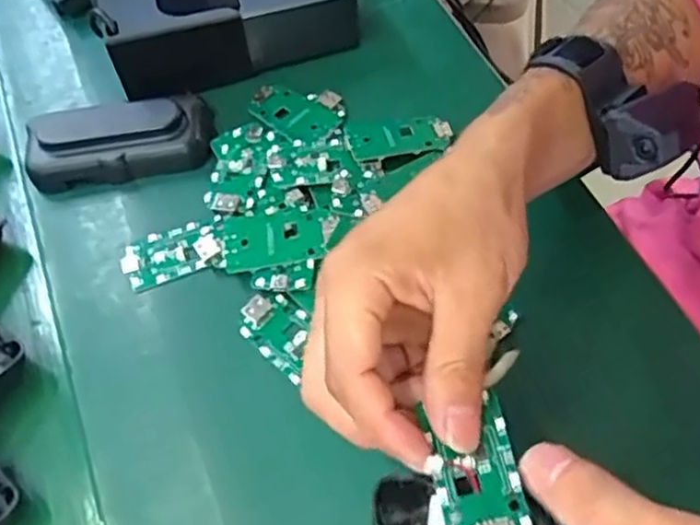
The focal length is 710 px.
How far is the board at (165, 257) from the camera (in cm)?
39.2
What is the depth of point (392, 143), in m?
0.425
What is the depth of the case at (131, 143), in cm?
42.6
